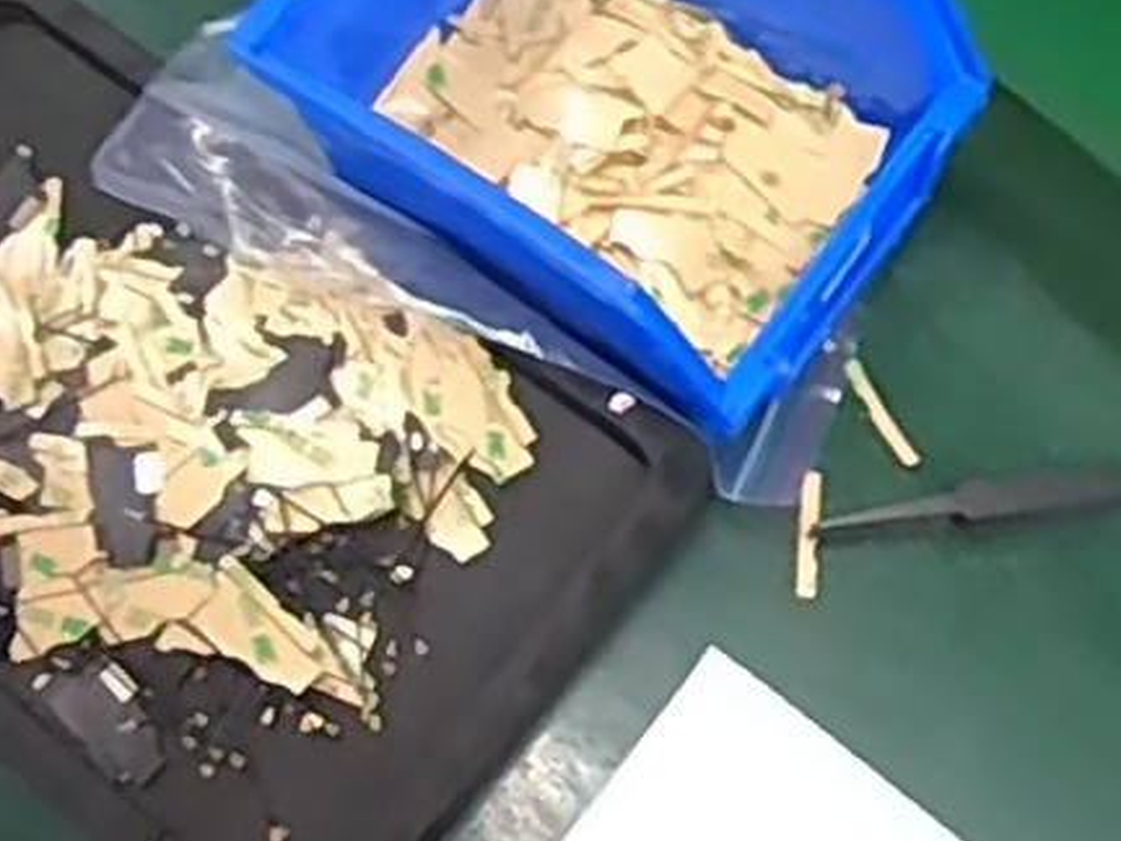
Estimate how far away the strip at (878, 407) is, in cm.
37.4
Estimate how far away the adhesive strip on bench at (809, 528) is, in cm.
36.6
